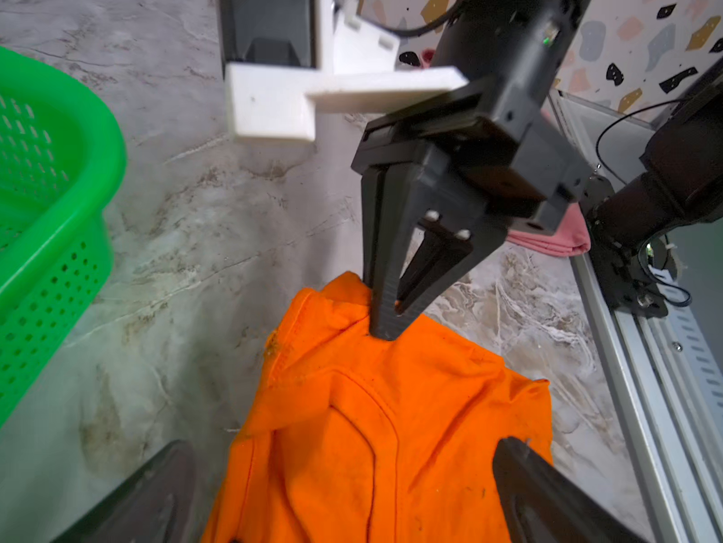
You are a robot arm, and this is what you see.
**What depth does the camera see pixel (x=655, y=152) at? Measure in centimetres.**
31.9

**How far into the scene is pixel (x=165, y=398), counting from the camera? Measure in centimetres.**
17.9

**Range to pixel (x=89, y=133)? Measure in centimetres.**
14.3

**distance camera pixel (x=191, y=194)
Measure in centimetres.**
25.2

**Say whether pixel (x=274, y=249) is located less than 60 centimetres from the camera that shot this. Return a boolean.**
True

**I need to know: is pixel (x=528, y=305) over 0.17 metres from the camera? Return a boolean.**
True

